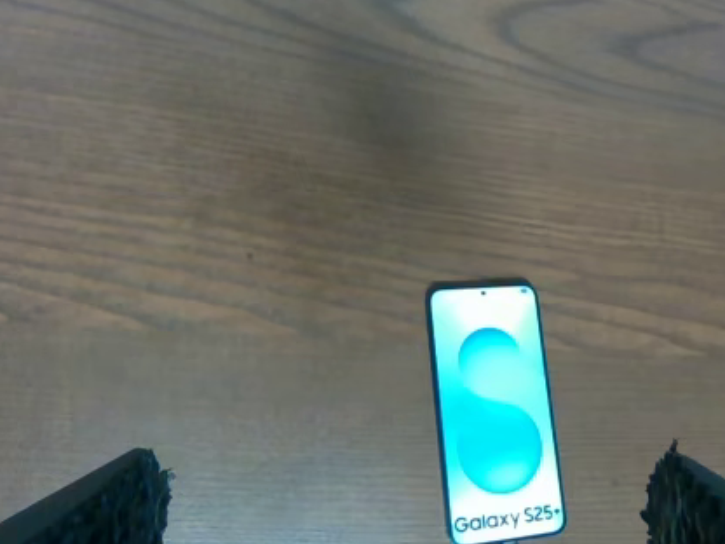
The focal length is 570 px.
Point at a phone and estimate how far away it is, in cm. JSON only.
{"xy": [495, 419], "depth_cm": 35.3}
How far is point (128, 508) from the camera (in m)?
0.084
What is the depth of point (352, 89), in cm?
38.9
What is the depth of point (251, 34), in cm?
38.2
